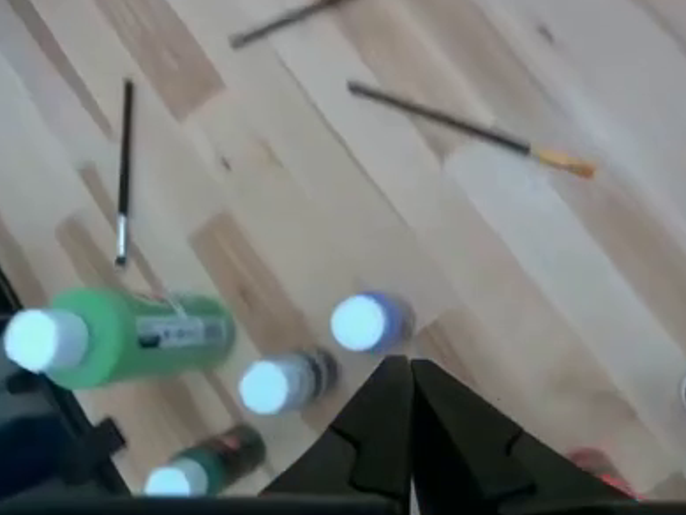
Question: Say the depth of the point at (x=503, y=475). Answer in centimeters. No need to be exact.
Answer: 6cm

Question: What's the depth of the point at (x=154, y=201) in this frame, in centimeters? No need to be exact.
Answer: 43cm

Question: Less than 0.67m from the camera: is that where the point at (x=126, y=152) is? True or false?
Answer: true

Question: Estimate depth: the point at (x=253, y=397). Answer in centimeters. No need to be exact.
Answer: 29cm

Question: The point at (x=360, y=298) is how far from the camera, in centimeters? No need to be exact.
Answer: 28cm

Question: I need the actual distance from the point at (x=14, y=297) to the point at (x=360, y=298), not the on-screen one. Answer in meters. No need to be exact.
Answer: 0.31m

